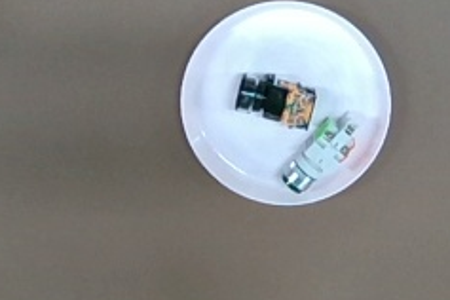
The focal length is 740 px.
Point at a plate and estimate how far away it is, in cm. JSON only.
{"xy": [300, 40], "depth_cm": 64.3}
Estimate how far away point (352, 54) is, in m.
0.64
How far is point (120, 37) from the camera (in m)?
0.66
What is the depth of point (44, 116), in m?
0.68
